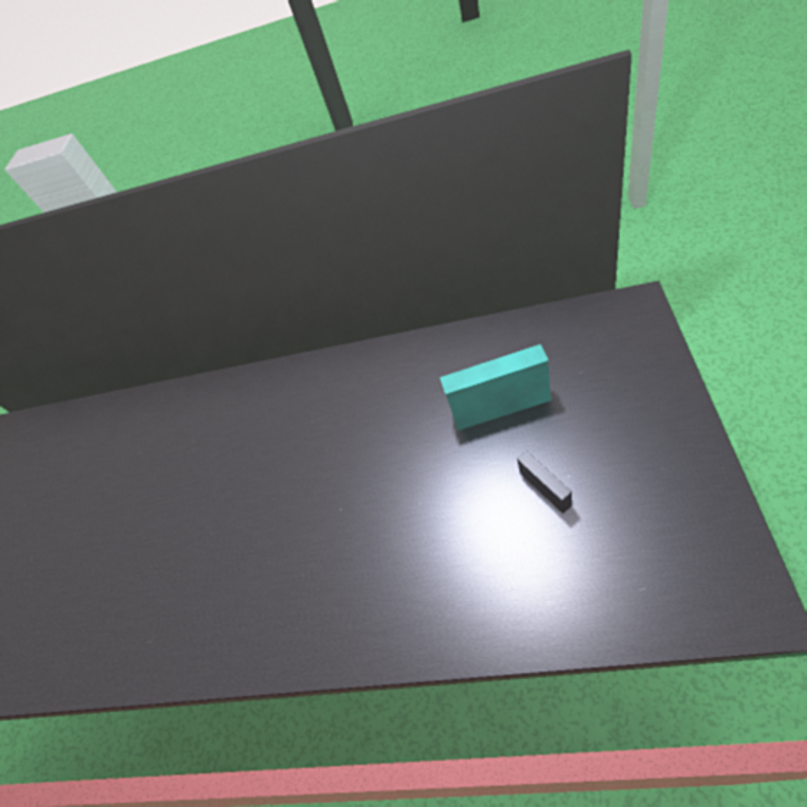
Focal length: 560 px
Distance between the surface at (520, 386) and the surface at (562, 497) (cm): 19.3 centimetres
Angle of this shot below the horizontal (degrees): 52°
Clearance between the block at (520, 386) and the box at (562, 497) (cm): 10.3 centimetres
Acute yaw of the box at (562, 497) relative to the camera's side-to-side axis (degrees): 54°
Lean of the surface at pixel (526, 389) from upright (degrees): 0°
